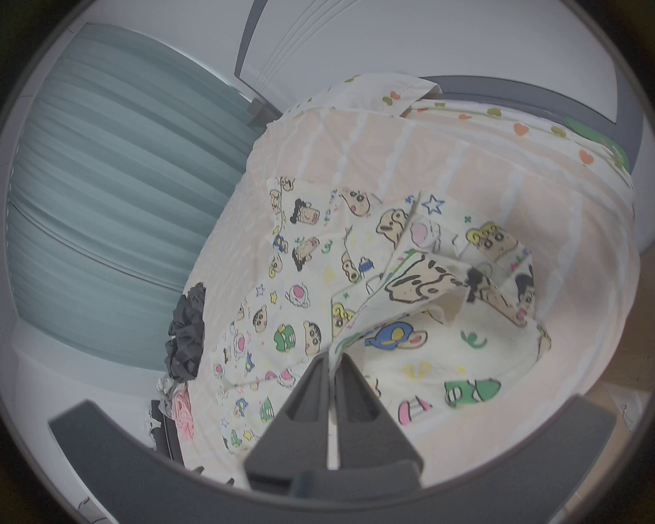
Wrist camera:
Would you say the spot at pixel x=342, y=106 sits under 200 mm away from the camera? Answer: no
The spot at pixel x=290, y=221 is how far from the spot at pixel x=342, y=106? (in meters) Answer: 0.248 m
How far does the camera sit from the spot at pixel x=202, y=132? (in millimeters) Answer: 960 mm
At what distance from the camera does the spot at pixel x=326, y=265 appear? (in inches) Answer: 10.0 in
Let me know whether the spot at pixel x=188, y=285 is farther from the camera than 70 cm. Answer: yes
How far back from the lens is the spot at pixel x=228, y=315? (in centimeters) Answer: 45.4 cm
